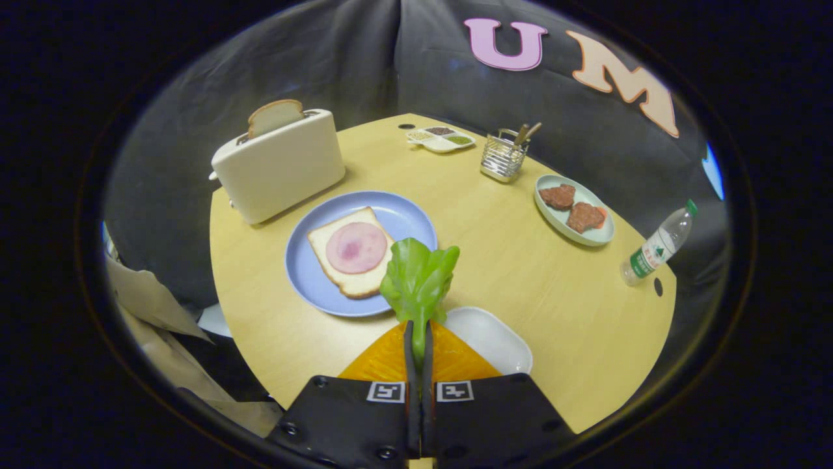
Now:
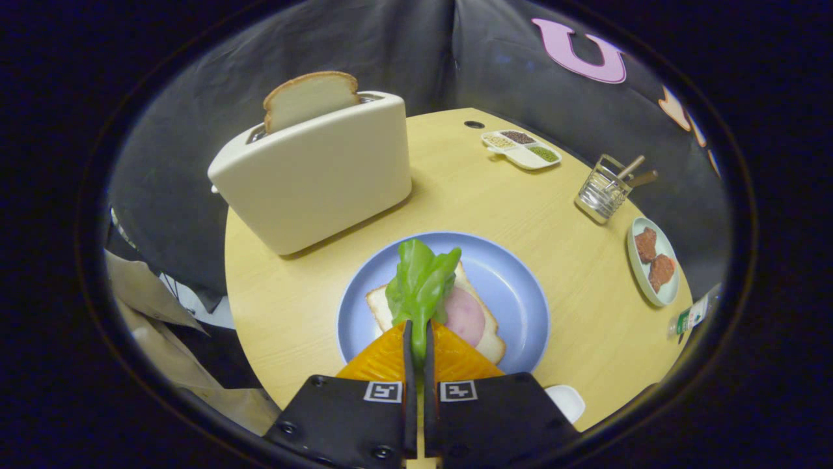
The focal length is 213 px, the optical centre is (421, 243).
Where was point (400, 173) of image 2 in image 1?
[334, 163]
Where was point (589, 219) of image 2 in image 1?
[493, 180]
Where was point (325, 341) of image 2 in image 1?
[282, 277]
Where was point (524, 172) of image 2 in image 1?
[438, 155]
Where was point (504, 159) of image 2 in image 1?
[422, 148]
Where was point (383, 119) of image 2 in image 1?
[319, 127]
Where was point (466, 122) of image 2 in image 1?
[400, 125]
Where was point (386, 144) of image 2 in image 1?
[322, 142]
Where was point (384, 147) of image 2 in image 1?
[321, 144]
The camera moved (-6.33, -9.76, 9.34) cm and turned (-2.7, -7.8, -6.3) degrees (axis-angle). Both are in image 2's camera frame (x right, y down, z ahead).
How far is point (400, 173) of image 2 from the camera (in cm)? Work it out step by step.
Same point in image 1: (334, 163)
Lens distortion: too large to triangulate
Depth ~ 24.5 cm
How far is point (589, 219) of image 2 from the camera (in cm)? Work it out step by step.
Same point in image 1: (493, 180)
Lens distortion: too large to triangulate
Depth ~ 28.0 cm
